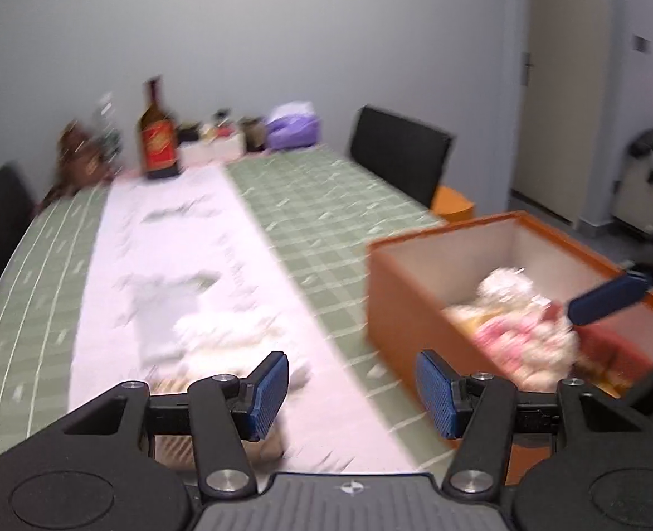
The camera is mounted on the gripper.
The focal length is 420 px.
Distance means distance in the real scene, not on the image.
> Quick check: how far is the spot at pixel (447, 245) from the spot at pixel (188, 326)? Round it. Spell it out.
Twenty-nine centimetres.
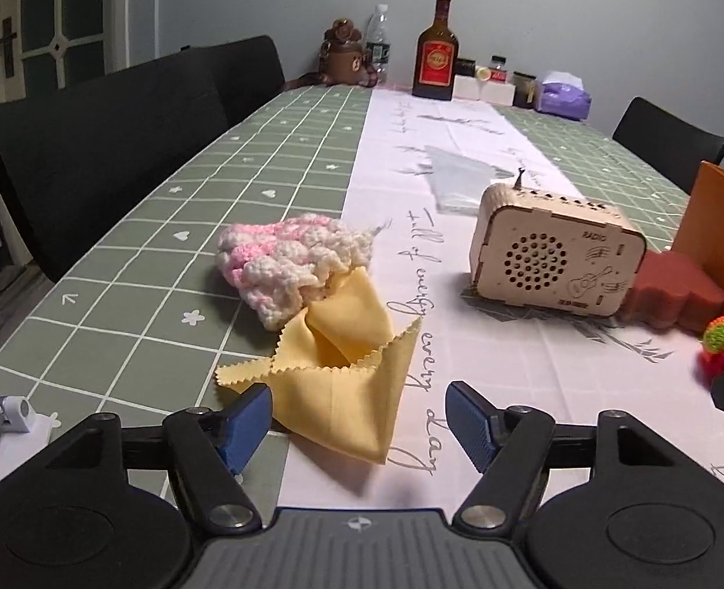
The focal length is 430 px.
> Quick check: how far is the spot at pixel (216, 128) from the spot at pixel (566, 398)? Round it. Spell it out.
Fifty-six centimetres.
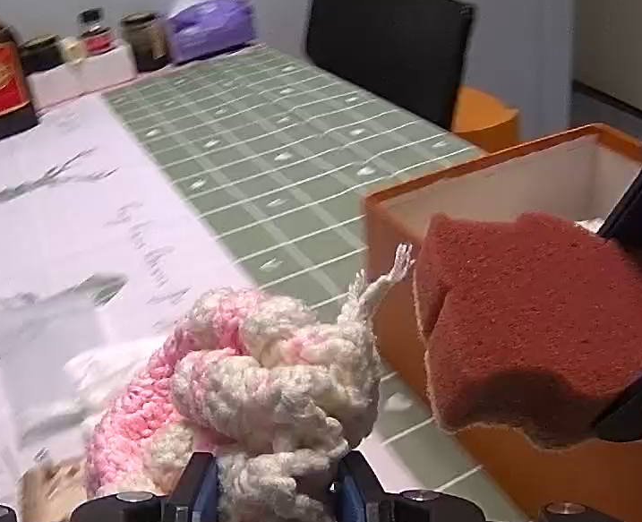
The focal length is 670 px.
> Quick check: how far is the spot at pixel (552, 336) from the spot at pixel (329, 394)? Round it. Spell it out.
Eight centimetres.
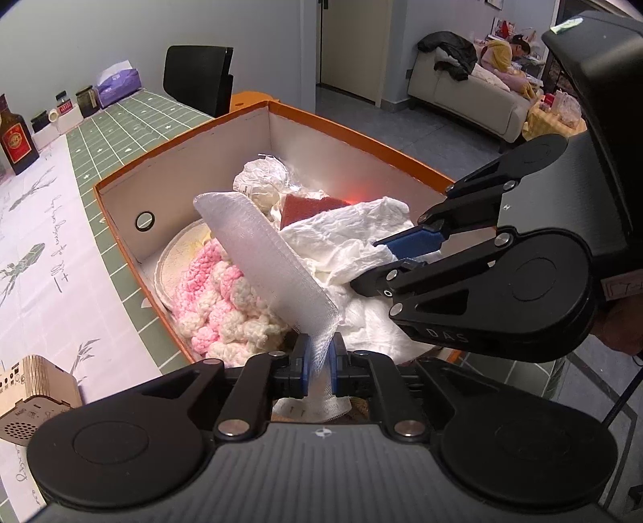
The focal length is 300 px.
> Quick check: how far is the spot at pixel (579, 308) from the spot at pixel (234, 315)? Round it. Spell it out.
Sixteen centimetres.
